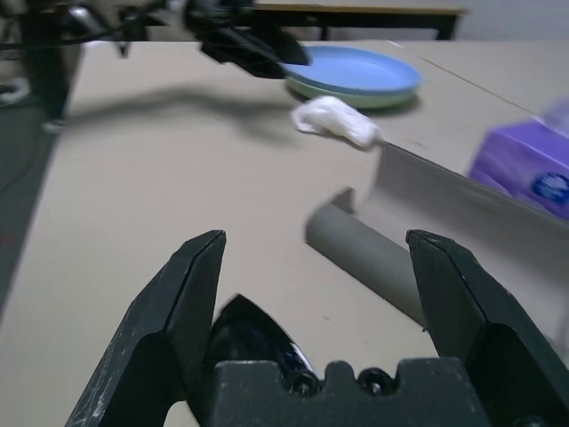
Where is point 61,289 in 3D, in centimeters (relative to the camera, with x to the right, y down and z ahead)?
(-12.4, 4.3, 19.5)

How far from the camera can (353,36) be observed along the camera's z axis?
1466 mm

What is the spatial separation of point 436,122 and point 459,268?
394 mm

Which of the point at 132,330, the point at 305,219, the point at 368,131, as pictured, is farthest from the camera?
the point at 368,131

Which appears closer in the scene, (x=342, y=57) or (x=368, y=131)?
(x=368, y=131)

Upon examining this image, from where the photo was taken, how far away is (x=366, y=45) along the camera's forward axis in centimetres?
71.6

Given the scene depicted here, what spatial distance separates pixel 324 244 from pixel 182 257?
0.142m

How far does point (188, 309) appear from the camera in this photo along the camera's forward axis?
9.0 centimetres

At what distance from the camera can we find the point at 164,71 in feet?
1.597

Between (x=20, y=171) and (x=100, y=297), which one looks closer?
(x=100, y=297)

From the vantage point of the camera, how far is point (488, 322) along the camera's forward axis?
7.7 cm

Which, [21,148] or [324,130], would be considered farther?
[21,148]

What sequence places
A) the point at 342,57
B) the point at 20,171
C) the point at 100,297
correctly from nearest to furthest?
the point at 100,297 < the point at 342,57 < the point at 20,171

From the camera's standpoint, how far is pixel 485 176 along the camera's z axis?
0.927ft

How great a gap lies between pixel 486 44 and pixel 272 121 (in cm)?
74.9

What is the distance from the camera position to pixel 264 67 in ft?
1.092

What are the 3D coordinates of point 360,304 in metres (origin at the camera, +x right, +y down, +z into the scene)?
(0.047, 0.054, 0.207)

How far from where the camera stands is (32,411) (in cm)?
14.7

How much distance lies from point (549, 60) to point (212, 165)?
83.5 cm

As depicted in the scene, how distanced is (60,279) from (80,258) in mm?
18

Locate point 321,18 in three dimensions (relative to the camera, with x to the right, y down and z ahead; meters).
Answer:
(0.129, -0.628, 1.117)

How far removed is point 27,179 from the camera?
4.702ft

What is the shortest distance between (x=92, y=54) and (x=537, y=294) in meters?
0.602
